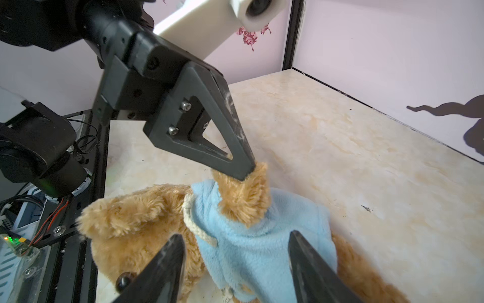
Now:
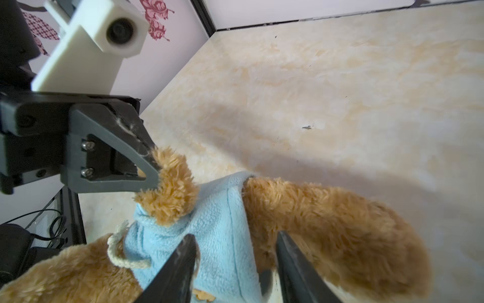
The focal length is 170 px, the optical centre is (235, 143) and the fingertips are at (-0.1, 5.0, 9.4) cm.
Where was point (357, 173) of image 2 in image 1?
[409, 281]
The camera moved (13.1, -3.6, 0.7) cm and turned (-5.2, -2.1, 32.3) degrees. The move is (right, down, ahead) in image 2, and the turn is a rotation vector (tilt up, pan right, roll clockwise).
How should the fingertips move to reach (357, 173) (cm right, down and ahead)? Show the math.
Same point in image 1: (409, 281)
Lens distortion: small
With the camera's turn undone = (409, 281) rotated by (5.2, 2.1, -32.3) degrees = (458, 150)
Parallax in x = 458 − 357 = 101 px
Pixels from centre = 458 − 235 = 223 px
Depth = (focal length × move right − pixels from centre × move ahead) / parallax = (170 × 13.1 − 223 × 0.7) / 101 = (2227 − 156.1) / 101 = 2070.9 / 101 = 20.5 cm
Right of the camera ≈ 14.9 cm
Down from the camera ≈ 3.4 cm
From the fingertips = (right, down, depth) − fingertips = (14.9, 3.4, 20.5) − (-0.1, 5.0, 9.4) = (15.0, -1.6, 11.1) cm
Between the fingers? no
